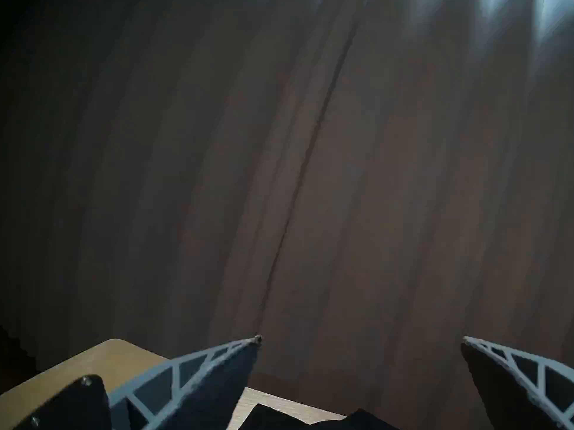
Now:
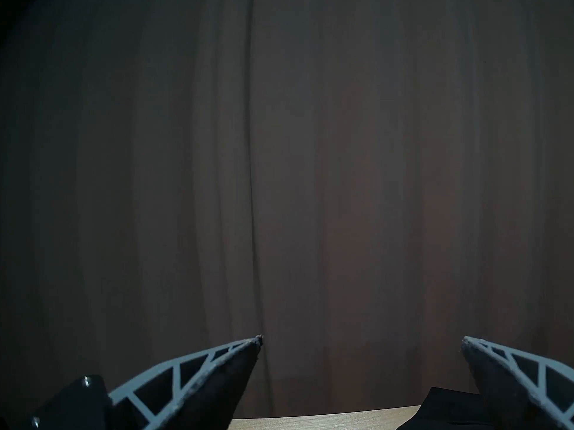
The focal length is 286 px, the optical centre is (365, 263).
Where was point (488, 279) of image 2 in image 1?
[459, 353]
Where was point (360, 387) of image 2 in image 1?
[319, 404]
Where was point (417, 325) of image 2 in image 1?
[386, 370]
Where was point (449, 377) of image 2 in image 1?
[397, 425]
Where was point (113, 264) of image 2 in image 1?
[161, 228]
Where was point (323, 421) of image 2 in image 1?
[280, 401]
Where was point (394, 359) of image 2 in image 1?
[356, 391]
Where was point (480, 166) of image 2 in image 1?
[481, 257]
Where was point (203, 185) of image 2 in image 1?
[258, 197]
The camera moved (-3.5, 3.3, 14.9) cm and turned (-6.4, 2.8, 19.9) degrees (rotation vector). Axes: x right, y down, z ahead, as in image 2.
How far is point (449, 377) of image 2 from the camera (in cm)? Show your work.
In image 1: (397, 425)
Lens distortion: too large to triangulate
Estimated depth ~ 91.1 cm
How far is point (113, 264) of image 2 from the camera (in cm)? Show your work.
In image 1: (161, 228)
Lens distortion: too large to triangulate
Estimated depth ~ 71.0 cm
